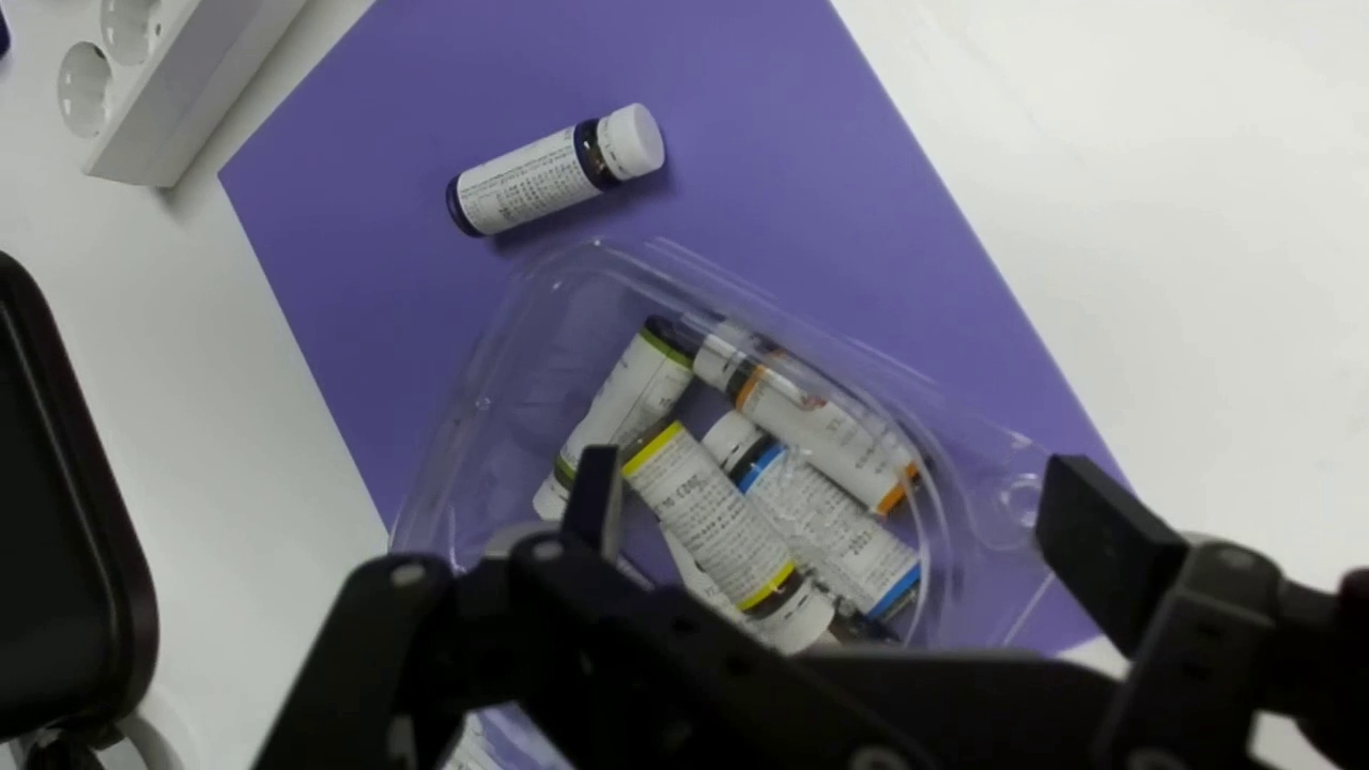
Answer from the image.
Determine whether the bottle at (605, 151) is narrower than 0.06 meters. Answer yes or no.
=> Yes
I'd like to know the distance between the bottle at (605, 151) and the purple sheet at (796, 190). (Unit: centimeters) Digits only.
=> 6.5
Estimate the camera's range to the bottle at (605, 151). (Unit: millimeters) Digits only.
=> 262
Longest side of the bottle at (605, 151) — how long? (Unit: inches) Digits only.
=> 3.3
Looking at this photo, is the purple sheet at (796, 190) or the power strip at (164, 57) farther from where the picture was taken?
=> power strip
